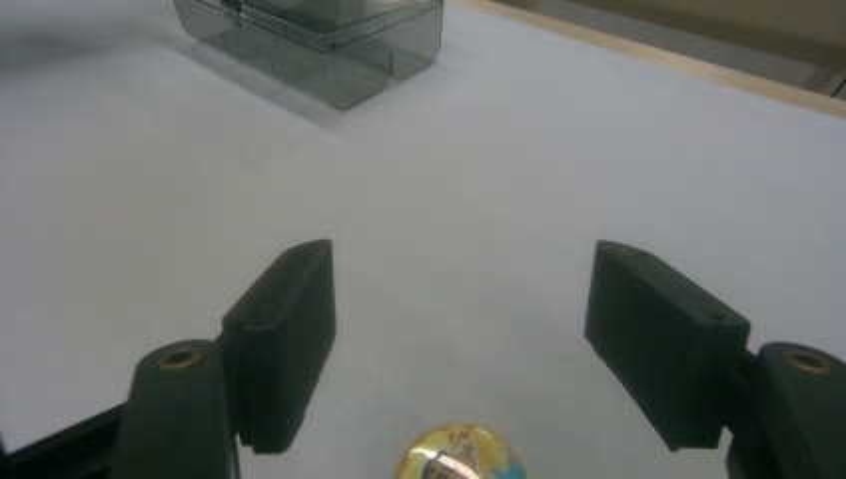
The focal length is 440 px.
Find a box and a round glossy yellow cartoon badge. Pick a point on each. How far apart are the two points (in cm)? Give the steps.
Box: pixel (334, 44), depth ≈ 27.4 cm
Round glossy yellow cartoon badge: pixel (459, 452), depth ≈ 14.5 cm
Difference in the image plane ≈ 20.6 cm
Depth difference = 27.4 - 14.5 = 12.9 cm
Distance = √(difference in the image plane² + depth difference²) = √(20.6² + 12.9²) = 24.3 cm
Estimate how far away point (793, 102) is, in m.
0.383
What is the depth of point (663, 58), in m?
0.445
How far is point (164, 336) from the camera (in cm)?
17.7
